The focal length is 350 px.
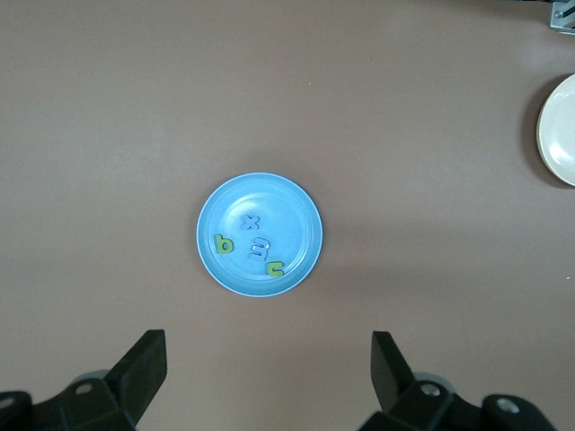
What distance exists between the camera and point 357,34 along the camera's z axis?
56.8 centimetres

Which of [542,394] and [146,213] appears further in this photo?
[542,394]

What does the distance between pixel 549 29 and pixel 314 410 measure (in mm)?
775

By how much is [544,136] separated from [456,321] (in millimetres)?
352

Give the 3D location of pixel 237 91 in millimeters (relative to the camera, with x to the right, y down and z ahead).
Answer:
(-85, -207, 561)

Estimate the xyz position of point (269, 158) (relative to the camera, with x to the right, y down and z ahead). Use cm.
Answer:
(-3.5, -10.0, 57.3)

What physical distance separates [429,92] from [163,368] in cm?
59.2

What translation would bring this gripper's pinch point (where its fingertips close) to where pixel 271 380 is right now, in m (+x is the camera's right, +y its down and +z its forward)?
(-0.022, 0.218, 0.439)

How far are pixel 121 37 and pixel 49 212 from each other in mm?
301

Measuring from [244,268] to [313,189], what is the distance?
173 millimetres

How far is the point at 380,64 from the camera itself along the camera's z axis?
22.60 inches

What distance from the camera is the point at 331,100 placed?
573mm

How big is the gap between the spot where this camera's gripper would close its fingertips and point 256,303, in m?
0.435

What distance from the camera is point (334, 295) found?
598 mm

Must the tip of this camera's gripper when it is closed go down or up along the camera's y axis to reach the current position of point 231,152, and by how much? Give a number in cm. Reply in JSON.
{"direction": "up", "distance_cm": 17.2}

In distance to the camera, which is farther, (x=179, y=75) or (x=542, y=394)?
(x=542, y=394)

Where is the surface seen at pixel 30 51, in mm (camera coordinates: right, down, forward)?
(-401, -259, 534)

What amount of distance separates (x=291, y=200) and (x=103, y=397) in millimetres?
481

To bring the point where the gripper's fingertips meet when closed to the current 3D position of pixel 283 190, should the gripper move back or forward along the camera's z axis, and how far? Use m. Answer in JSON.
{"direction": "forward", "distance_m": 0.402}

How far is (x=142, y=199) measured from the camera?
0.563m

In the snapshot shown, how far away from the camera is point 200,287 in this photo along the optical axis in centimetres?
58.1

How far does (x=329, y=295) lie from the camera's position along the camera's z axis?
0.597 metres

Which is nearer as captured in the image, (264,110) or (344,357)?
(264,110)

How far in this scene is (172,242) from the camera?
0.572 metres

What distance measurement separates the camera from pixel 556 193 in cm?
61.3
